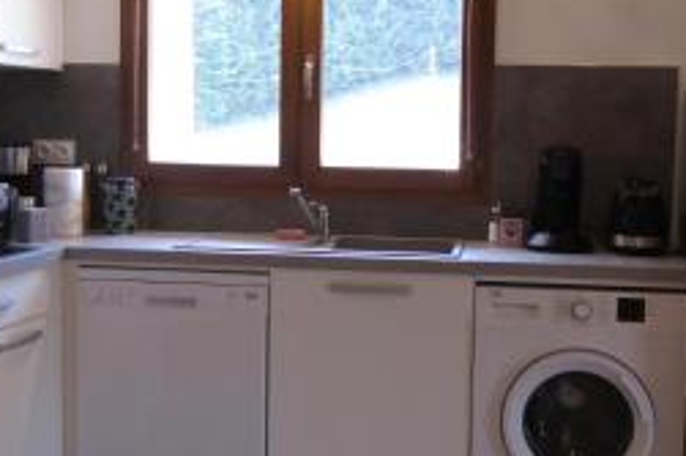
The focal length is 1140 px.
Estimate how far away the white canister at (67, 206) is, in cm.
379.1
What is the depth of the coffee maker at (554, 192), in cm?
360.9
